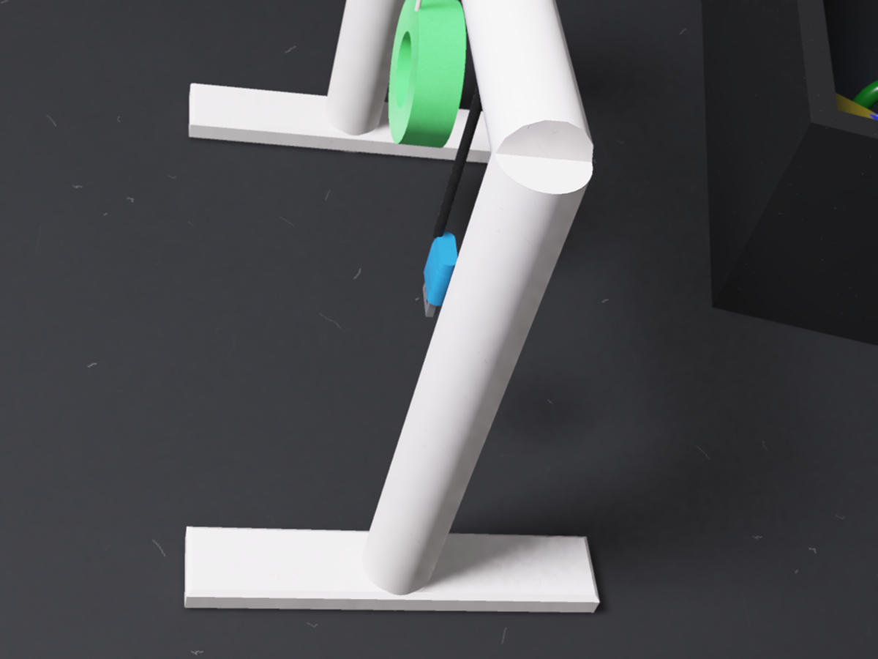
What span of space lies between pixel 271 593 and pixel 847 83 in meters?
0.500

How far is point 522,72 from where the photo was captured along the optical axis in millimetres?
392

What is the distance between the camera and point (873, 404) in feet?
2.205

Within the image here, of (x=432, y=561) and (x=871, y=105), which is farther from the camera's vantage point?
(x=871, y=105)

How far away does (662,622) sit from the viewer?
1.858ft

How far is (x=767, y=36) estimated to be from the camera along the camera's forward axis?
0.703 meters

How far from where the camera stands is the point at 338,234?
67.0cm

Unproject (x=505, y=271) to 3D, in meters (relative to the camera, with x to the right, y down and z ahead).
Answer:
(0.019, -0.017, 0.403)

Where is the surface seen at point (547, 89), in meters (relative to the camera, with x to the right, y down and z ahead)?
(0.030, -0.066, 0.387)

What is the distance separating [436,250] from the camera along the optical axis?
506 mm

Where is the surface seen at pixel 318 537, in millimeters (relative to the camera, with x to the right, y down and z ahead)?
(-46, 80, 544)

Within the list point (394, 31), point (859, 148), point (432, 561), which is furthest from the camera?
point (394, 31)

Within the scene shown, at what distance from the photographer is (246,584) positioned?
1.718 ft

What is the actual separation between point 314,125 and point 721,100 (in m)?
0.225

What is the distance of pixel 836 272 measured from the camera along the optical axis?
66.6cm

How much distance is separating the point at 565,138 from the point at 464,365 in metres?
0.085

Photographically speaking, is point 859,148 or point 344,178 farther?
point 344,178

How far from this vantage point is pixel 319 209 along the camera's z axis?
0.678m

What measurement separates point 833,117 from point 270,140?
10.54 inches

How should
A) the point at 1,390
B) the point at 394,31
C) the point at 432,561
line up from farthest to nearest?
the point at 394,31 → the point at 1,390 → the point at 432,561

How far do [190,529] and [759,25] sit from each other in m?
0.393

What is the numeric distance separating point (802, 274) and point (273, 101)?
0.271 m

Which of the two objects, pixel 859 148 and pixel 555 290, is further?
pixel 555 290
